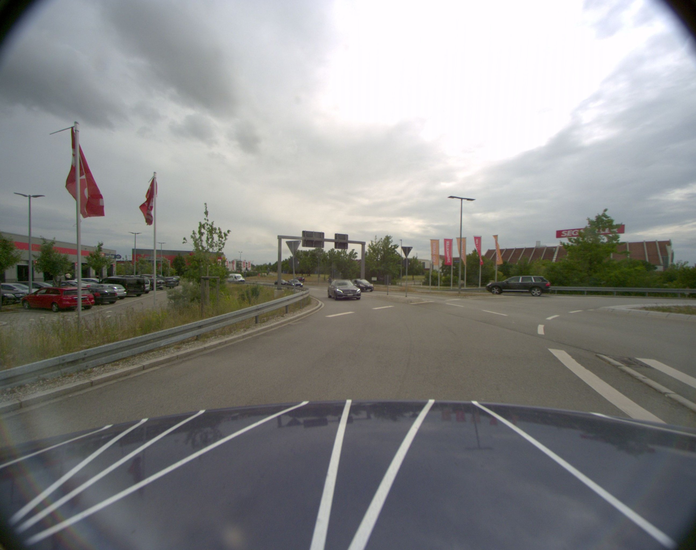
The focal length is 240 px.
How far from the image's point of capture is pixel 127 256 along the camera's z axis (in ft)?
107

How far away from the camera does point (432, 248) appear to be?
3864cm

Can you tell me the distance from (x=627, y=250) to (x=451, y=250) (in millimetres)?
18423

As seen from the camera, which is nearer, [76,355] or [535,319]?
[76,355]

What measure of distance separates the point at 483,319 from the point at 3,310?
2726 cm

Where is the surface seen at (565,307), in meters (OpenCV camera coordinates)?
(11.49, 1.57, 13.02)

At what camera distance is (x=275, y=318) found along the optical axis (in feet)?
30.3

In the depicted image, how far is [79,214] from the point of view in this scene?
389 inches

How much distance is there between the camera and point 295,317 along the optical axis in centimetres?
943

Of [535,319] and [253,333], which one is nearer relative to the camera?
[253,333]

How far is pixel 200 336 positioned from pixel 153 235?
34.4 ft

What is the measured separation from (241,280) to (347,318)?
62.6 metres

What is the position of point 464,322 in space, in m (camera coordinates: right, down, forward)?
(3.99, 1.56, 8.46)

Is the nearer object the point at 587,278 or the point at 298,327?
the point at 298,327

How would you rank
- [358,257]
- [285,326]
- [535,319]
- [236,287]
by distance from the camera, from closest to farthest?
[285,326]
[535,319]
[236,287]
[358,257]

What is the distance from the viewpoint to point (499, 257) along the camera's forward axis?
3253 cm

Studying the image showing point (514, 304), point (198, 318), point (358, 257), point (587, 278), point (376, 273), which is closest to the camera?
point (198, 318)

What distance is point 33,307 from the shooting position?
16.3 meters

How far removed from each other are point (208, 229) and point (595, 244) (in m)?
38.8

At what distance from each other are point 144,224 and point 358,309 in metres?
13.6

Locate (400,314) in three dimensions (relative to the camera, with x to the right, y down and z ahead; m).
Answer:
(2.16, 1.55, 10.29)

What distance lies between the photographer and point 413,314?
10.3 m

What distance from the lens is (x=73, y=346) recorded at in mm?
5225
